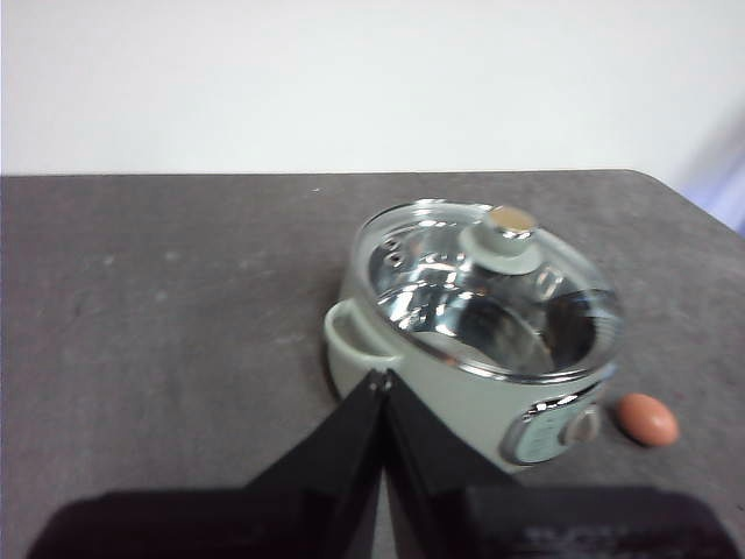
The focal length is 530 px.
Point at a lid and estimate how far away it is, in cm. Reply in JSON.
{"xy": [484, 311], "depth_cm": 54.5}
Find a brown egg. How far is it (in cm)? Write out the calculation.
Pixel: (647, 419)
Edge pixels: (630, 436), (663, 404)
Size in pixels = √((663 - 630)² + (436 - 404)²) = 46 px
Real size ≈ 4.4 cm
Depth = focal length × real size / size in pixels = 530 × 4.4 / 46 = 50.7 cm
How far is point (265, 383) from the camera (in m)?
0.490
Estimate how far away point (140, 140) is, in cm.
70.4
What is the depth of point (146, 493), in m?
0.058
